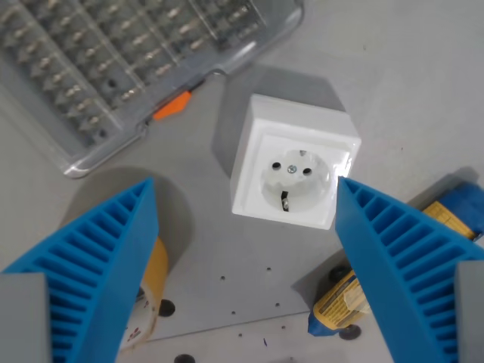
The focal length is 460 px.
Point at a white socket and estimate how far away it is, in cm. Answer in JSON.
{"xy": [296, 147], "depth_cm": 25.1}
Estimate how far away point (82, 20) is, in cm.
24.8
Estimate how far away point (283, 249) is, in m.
0.340
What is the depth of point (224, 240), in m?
0.335
